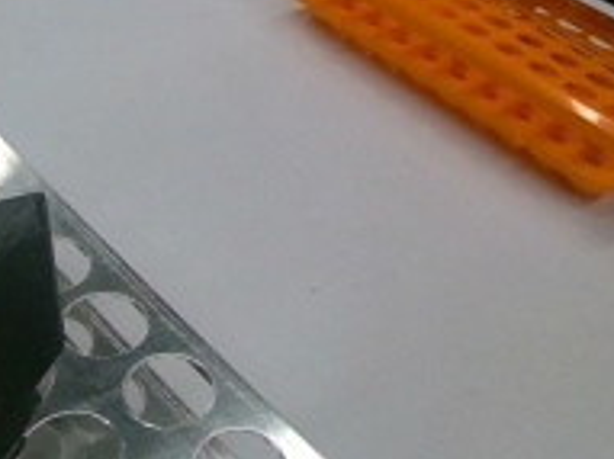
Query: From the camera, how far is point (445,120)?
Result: Close to 389 millimetres.
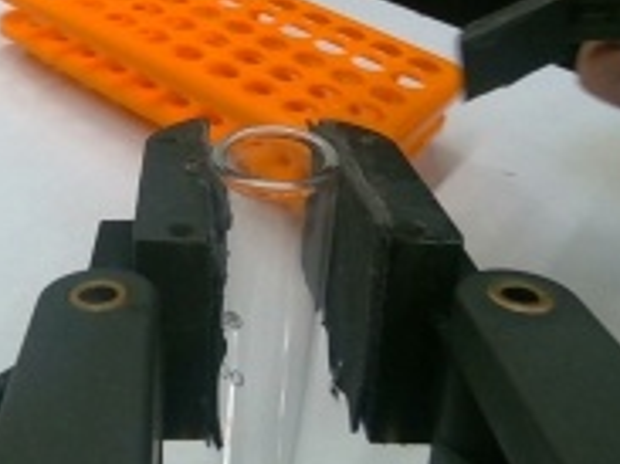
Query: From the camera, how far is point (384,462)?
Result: Close to 266 millimetres.
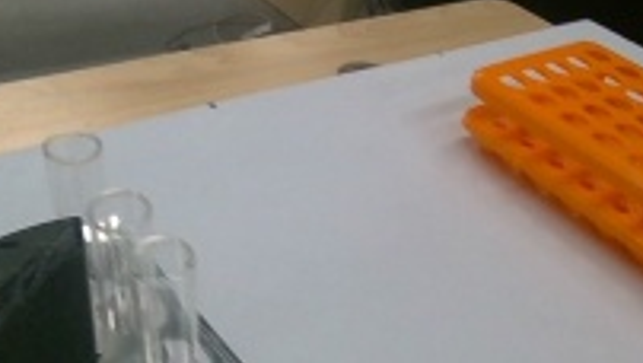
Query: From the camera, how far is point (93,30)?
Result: Close to 1910 millimetres.
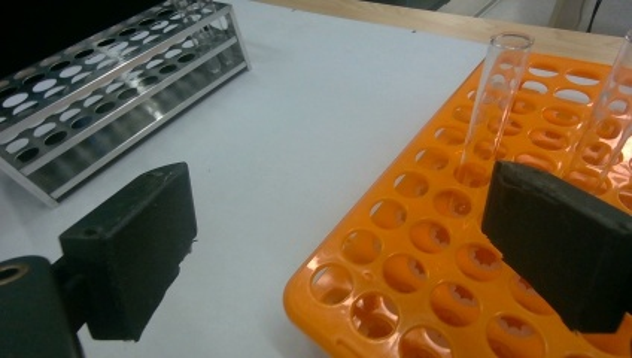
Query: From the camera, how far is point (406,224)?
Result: Close to 155 millimetres.
